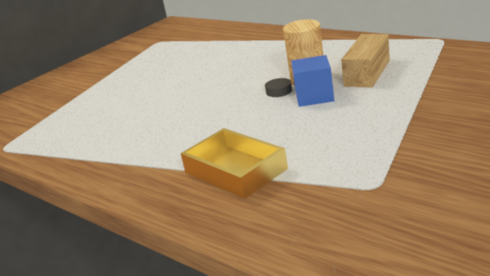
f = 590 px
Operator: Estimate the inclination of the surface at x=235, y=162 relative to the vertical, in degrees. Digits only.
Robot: 90
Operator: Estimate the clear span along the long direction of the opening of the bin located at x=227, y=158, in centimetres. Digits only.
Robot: 8.6
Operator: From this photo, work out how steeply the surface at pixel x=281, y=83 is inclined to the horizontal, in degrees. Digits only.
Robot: 2
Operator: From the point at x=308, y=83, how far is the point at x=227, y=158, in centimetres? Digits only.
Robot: 15.6
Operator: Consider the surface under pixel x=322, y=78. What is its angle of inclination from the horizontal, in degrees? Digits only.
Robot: 90
